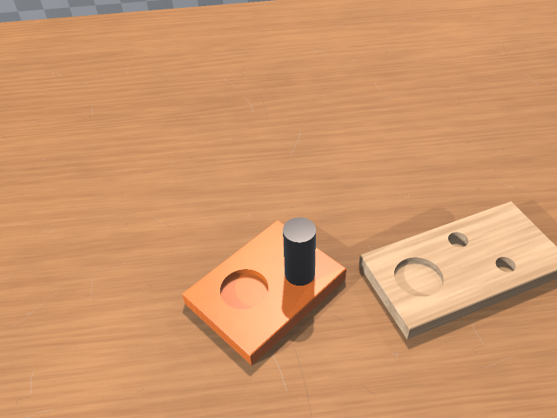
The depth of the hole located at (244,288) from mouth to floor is 0.4 centimetres.
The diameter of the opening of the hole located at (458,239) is 1.1 centimetres.
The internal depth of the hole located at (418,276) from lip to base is 0.3 centimetres.
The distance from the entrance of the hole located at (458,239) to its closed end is 0.6 centimetres.
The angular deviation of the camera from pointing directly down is 44 deg.
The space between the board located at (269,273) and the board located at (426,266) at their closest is 1.1 centimetres.
